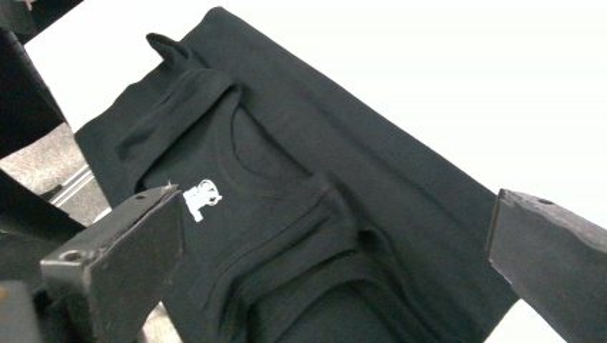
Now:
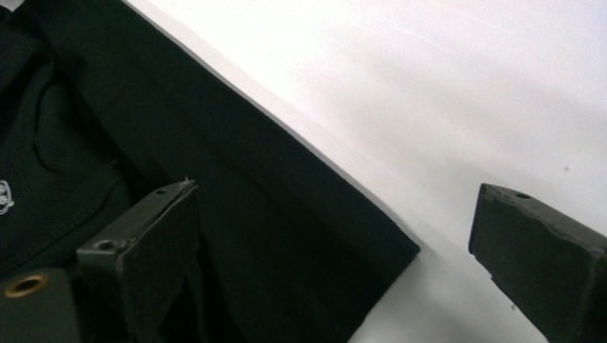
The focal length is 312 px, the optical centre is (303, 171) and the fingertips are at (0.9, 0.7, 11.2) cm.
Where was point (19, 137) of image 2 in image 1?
[216, 148]
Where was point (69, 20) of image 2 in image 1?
[230, 55]
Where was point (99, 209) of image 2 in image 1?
[314, 206]
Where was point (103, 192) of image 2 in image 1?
[319, 193]
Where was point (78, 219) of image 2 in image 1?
[300, 211]
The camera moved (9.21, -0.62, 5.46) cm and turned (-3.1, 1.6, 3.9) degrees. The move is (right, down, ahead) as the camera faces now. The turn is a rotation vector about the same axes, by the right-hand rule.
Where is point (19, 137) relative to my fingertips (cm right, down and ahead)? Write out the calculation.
Same point in image 1: (216, 148)
Lens distortion: small
Without the rotation = (216, 148) rotated by (3.1, -1.6, -3.9) degrees = (204, 137)
Disparity in x = 204 - 19 = 185 px
Pixels from centre = 204 - 303 = -99 px
Depth = (focal length × move right - pixels from centre × move ahead) / disparity = (312 × 9.21 - (-99) × 5.46) / 185 = (2873.52 - (-540.54)) / 185 = 3414.06 / 185 = 18.5 cm
Right of the camera ≈ -17.0 cm
Down from the camera ≈ -2.0 cm
Offset = (right, down, depth) - fingertips = (-17.0, -2.0, 18.5) - (0.9, 0.7, 11.2) = (-17.9, -2.7, 7.3) cm
Between the fingers? no
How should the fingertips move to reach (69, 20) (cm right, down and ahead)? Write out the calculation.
Same point in image 1: (230, 55)
Lens distortion: small
Without the rotation = (230, 55) rotated by (3.1, -1.6, -3.9) degrees = (210, 40)
Disparity in x = 210 - 69 = 141 px
Pixels from centre = 210 - 303 = -93 px
Depth = (focal length × move right - pixels from centre × move ahead) / disparity = (312 × 9.21 - (-93) × 5.46) / 141 = (2873.52 - (-507.78)) / 141 = 3381.3 / 141 = 24.0 cm
Right of the camera ≈ -18.2 cm
Down from the camera ≈ -11.7 cm
Offset = (right, down, depth) - fingertips = (-18.2, -11.7, 24.0) - (0.9, 0.7, 11.2) = (-19.1, -12.4, 12.8) cm
Between the fingers? no
